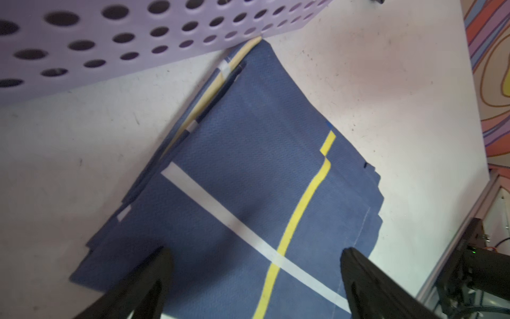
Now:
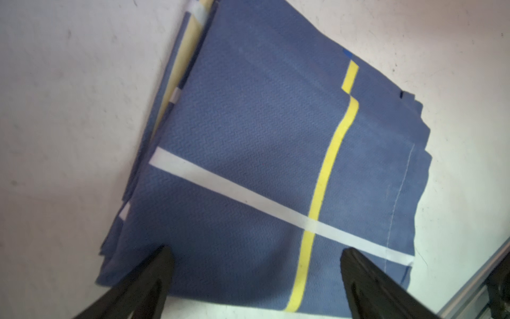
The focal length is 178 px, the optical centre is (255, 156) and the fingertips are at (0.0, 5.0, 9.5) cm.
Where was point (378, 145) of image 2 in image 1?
[342, 201]
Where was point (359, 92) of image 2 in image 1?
[333, 156]
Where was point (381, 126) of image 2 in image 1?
[346, 186]
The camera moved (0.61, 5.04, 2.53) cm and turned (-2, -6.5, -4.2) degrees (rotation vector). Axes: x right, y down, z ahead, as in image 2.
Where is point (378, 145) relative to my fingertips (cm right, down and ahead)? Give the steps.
Same point in image 1: (342, 201)
Lens distortion: small, but non-square pixels can throw off triangulation
Depth ~ 14.1 cm
Right of the camera = (x - centre x) * depth / focal length = (378 - 255) * 14.1 / 178 = 9.7 cm
Down from the camera = (y - centre y) * depth / focal length = (145 - 156) * 14.1 / 178 = -0.9 cm
From the fingertips = (right, down, depth) - fingertips = (9.7, -0.9, 14.1) - (0.0, 5.0, 9.5) = (9.7, -5.9, 4.6) cm
Between the fingers? no
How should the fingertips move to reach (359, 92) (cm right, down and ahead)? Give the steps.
Same point in image 1: (333, 156)
Lens distortion: small
With the camera's turn undone = (333, 156) rotated by (2, 6.5, 4.2) degrees = (358, 156)
Disparity in y = 156 - 92 = 64 px
Pixels from centre = 156 - 156 = 0 px
Depth = (focal length * move down - pixels from centre * move ahead) / disparity = (178 * 5.04 - 0 * 2.53) / 64 = (897.12 - 0) / 64 = 897.12 / 64 = 14.0 cm
Right of the camera ~ 8.2 cm
Down from the camera ~ -4.8 cm
From the fingertips = (right, down, depth) - fingertips = (8.2, -4.8, 14.0) - (0.0, 5.0, 9.5) = (8.2, -9.8, 4.5) cm
Between the fingers? no
